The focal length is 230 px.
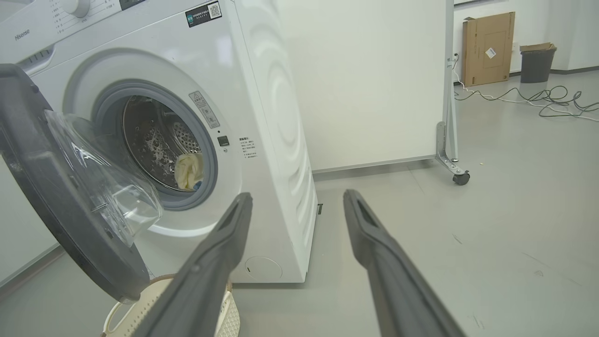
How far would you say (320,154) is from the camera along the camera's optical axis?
1153mm

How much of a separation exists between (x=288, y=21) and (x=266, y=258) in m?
0.889

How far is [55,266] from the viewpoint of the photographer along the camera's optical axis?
1035 mm

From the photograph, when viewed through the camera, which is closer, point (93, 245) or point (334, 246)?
point (93, 245)

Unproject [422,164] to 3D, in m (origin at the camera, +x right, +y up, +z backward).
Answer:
(0.641, 0.018, -1.173)

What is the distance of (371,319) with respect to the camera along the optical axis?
52.6 cm

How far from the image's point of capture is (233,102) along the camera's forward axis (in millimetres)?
439

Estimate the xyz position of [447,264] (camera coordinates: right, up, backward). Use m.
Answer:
(0.413, -0.266, -0.624)

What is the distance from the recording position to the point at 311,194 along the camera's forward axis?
86.3 cm

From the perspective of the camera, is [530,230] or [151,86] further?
[530,230]

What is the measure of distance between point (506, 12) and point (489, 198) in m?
2.633

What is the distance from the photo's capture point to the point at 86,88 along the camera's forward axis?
0.489m

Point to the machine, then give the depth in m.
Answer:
(276, 117), 0.554 m

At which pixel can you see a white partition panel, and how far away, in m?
[375,79], 0.985 m

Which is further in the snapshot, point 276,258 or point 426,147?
point 426,147

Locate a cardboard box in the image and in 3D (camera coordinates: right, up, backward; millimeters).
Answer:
(487, 47), at (2019, 1277, -2360)

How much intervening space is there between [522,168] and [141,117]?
1458 mm

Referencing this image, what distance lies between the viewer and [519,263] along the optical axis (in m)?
0.573

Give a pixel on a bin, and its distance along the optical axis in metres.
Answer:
(536, 63), 2.256 metres

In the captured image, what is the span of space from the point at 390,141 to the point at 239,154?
83.0 cm

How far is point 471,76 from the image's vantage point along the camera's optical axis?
2.503 meters
